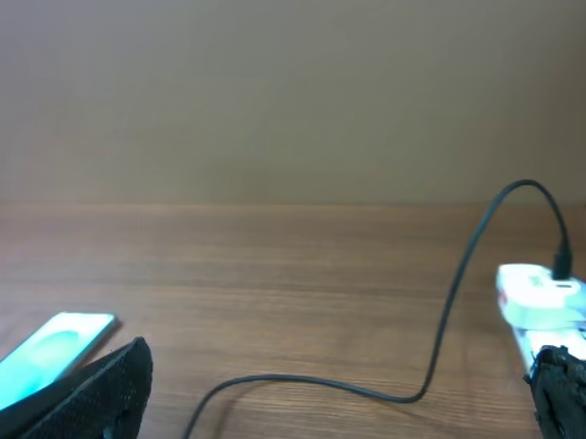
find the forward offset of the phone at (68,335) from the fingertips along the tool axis 0.218 metres
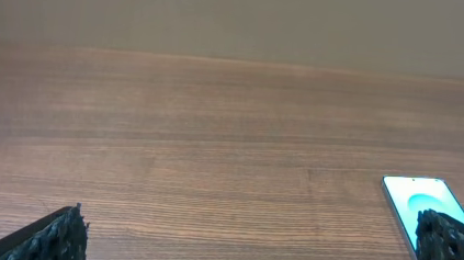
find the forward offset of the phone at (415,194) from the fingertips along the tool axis 0.211 metres
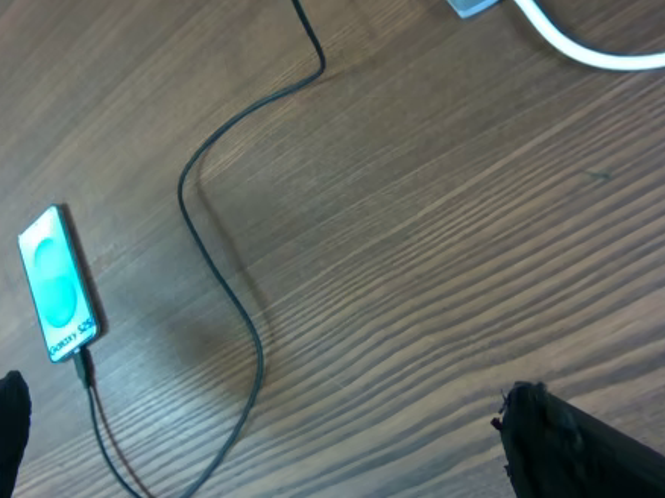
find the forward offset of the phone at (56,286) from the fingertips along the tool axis 0.334 metres
